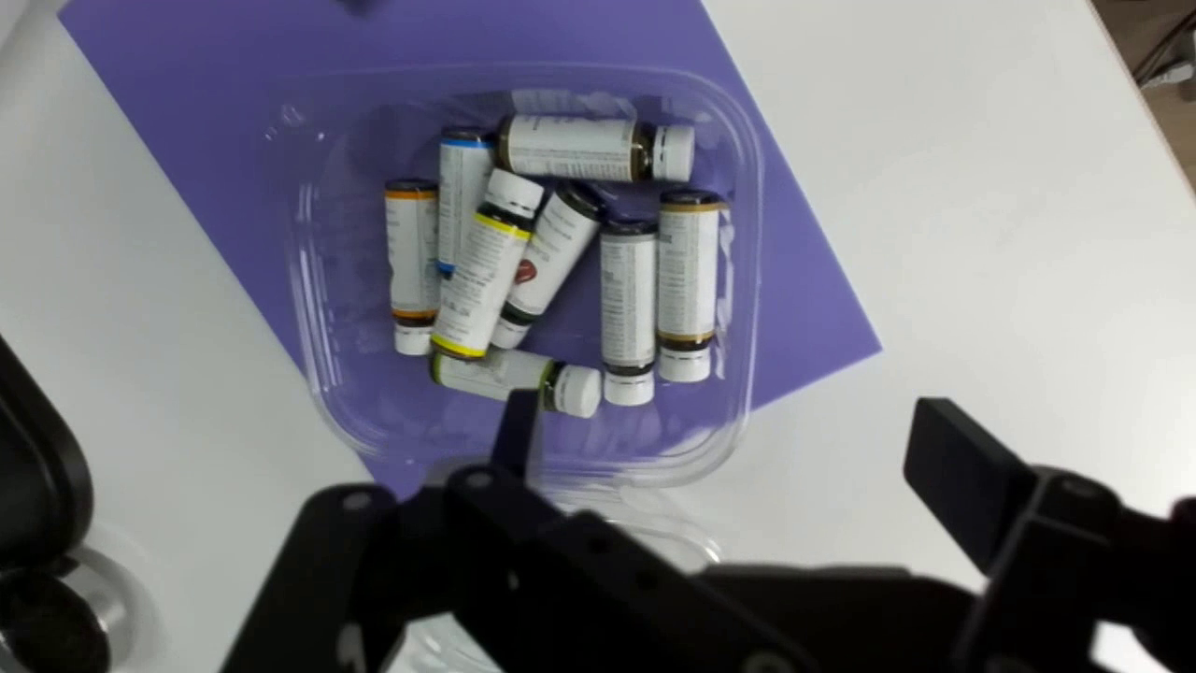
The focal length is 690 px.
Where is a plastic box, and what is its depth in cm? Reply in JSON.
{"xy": [359, 120], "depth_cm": 31.6}
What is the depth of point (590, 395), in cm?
30.2
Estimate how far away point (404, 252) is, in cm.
30.4
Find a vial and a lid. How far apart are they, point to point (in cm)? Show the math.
Vial: at (620, 150), depth: about 27.0 cm
Lid: at (675, 136), depth: about 26.9 cm
Gap in the image plane: about 2.2 cm
Depth gap = 27.0 - 26.9 = 0.1 cm
Distance = sqrt(gap in the image plane^2 + depth gap^2) = sqrt(2.2^2 + 0.1^2) = 2.2 cm
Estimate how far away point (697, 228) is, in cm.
27.3
